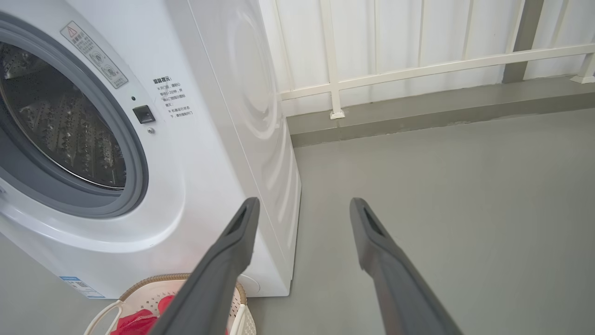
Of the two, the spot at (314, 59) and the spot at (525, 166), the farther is the spot at (314, 59).
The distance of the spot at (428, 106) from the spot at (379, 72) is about 30cm.
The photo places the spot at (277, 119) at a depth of 63cm.
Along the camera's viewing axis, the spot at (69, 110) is 61cm out.
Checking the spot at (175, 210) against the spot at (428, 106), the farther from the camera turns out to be the spot at (428, 106).
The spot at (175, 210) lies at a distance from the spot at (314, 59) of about 105cm.
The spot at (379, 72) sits 116cm from the camera.
